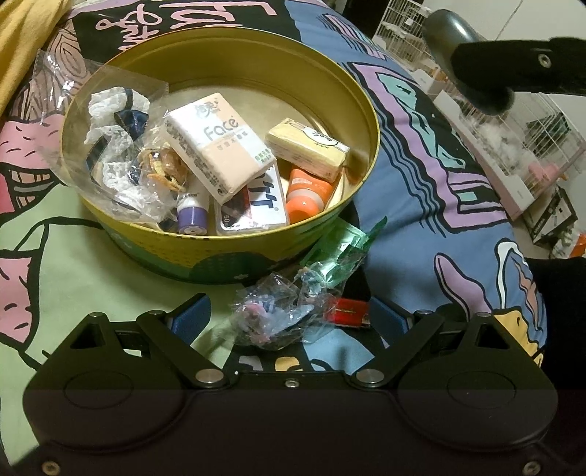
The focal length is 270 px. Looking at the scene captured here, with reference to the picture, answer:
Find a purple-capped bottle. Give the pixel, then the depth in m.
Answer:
(190,216), 0.198 m

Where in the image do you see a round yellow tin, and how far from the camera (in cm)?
(227, 253), 15.8 cm

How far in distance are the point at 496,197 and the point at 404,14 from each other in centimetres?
171.6

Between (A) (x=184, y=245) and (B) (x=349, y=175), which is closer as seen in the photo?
(A) (x=184, y=245)

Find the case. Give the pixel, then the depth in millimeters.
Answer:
(449,35), 78 millimeters

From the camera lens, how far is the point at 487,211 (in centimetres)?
32.9

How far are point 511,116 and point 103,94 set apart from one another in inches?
64.92

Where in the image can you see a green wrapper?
(344, 245)

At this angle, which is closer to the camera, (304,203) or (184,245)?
(184,245)

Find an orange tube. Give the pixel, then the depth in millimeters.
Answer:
(308,194), 228 millimeters

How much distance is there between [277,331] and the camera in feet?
0.567

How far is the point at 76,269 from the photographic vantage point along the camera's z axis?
17.0 centimetres

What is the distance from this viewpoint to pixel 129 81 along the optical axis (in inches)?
8.17

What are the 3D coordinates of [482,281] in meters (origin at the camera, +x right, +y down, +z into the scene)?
(0.223, 0.061, 0.259)

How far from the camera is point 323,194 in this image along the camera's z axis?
0.237 metres

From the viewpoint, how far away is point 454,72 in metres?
0.085

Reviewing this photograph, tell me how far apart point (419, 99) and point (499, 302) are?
1.198 feet

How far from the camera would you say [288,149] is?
24.6 centimetres

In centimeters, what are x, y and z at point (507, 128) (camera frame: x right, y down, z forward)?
(114.4, -53.9, 103.6)

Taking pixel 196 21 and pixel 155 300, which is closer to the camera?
pixel 155 300

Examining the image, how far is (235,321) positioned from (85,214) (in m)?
0.171

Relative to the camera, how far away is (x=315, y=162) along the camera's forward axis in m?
0.244
